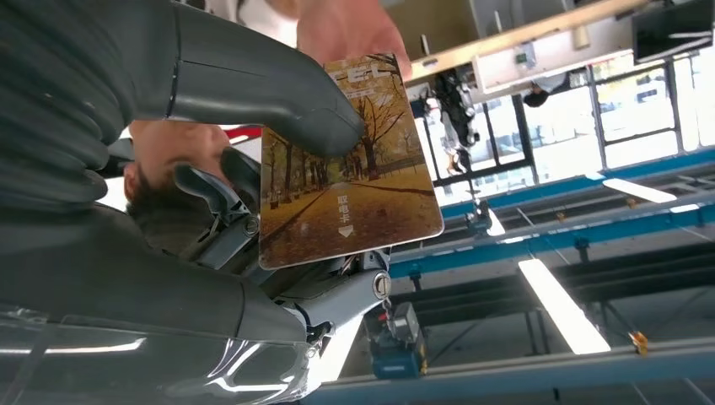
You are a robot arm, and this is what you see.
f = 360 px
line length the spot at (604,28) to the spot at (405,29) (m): 1.23
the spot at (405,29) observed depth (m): 2.40
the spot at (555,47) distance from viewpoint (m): 2.33
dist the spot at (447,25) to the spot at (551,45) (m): 0.68
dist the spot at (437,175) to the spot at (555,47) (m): 3.88
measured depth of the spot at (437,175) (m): 6.17
